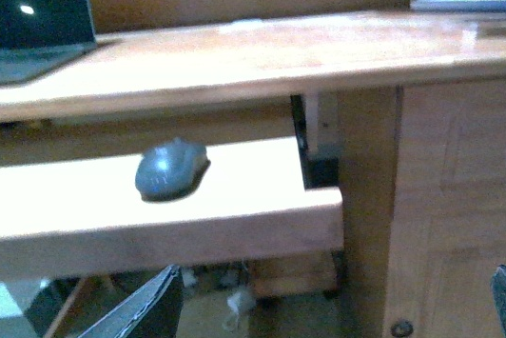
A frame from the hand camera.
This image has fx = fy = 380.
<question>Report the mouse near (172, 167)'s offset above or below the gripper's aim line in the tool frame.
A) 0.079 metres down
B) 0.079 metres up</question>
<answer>A) 0.079 metres down</answer>
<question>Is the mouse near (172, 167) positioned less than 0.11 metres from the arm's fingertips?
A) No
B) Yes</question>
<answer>A) No</answer>
